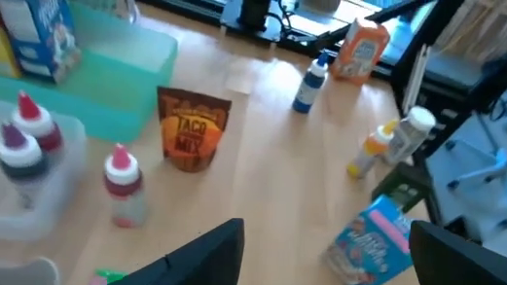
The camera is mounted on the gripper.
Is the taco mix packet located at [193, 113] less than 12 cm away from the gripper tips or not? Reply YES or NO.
NO.
